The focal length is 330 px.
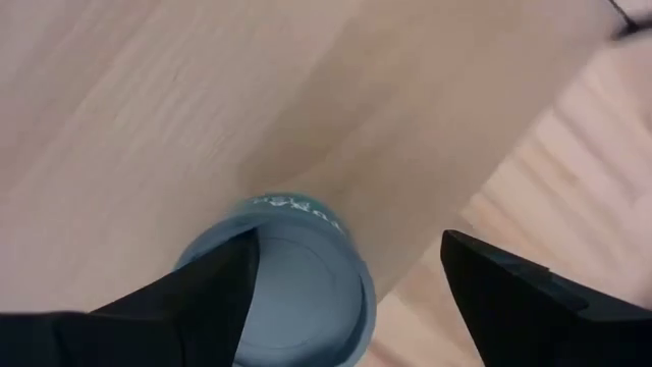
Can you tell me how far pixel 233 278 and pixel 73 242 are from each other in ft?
0.29

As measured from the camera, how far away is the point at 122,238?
0.13 metres

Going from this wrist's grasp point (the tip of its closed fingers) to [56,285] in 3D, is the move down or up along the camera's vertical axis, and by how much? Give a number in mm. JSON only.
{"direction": "down", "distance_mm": 22}

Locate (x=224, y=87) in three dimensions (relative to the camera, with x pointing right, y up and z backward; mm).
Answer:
(-37, 36, -122)

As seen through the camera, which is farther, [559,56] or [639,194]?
[639,194]

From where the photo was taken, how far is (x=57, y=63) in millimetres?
119

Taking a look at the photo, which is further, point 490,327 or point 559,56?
point 559,56

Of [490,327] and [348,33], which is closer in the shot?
[490,327]

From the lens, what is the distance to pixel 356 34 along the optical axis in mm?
121

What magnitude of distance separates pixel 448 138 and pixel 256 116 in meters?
0.07

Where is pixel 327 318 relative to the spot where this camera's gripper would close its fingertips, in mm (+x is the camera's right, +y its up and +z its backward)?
(-9, -29, -9)

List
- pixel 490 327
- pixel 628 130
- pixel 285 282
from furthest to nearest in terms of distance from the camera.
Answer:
pixel 628 130
pixel 285 282
pixel 490 327

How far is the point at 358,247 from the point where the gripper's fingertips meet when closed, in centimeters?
2.6

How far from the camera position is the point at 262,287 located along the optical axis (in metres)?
0.11

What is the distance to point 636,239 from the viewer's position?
293mm

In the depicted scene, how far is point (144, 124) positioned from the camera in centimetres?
12.3

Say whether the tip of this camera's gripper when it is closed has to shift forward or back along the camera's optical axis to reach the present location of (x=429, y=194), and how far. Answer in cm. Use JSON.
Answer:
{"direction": "forward", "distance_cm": 2.2}

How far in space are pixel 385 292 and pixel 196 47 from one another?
12.1 cm

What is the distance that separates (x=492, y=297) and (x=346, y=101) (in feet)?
0.27

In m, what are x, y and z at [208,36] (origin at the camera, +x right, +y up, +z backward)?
(-0.042, 0.054, -0.119)

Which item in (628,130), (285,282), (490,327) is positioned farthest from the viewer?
(628,130)

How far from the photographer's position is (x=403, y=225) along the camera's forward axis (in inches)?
5.24

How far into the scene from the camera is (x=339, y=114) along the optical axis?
0.411ft

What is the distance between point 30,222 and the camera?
0.13 meters

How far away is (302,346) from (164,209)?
7.4 cm

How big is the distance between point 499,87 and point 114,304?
5.47 inches

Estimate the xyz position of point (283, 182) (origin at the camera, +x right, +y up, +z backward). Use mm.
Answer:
(-15, 1, -129)
